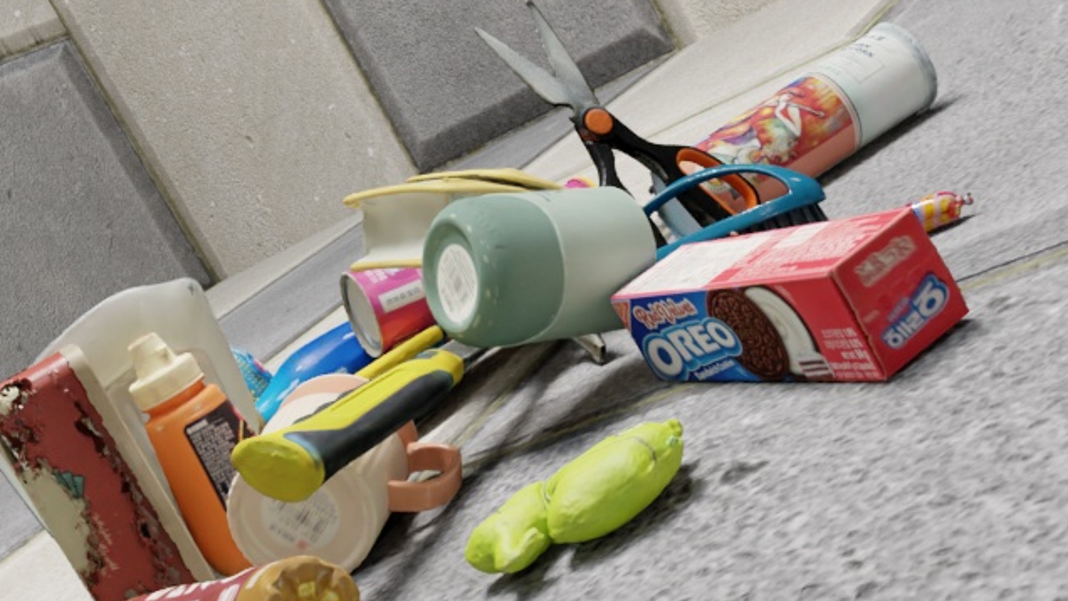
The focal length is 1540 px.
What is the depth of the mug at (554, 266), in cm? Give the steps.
Opposite edges: (421, 274), (656, 260)
Real span across the line of sight ~ 13.0 cm
Apparent span = sqrt((656 - 421)**2 + (274 - 260)**2) = 235 px
Distance = focal length * real span / apparent span = 1540 * 13.0 / 235 = 85.2 cm
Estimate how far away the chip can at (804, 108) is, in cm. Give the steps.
Opposite edges: (718, 159), (914, 36)
Real span across the line of sight ~ 16.4 cm
Apparent span = sqrt((914 - 718)**2 + (159 - 36)**2) = 231 px
Distance = focal length * real span / apparent span = 1540 * 16.4 / 231 = 109.3 cm
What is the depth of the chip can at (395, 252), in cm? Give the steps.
Opposite edges: (372, 357), (581, 177)
Real span across the line of sight ~ 21.1 cm
Apparent span = sqrt((581 - 372)**2 + (357 - 177)**2) = 276 px
Distance = focal length * real span / apparent span = 1540 * 21.1 / 276 = 117.7 cm
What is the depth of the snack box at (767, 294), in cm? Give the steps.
Opposite edges: (633, 337), (957, 283)
Real span across the line of sight ~ 15.6 cm
Apparent span = sqrt((957 - 633)**2 + (337 - 283)**2) = 328 px
Distance = focal length * real span / apparent span = 1540 * 15.6 / 328 = 73.2 cm
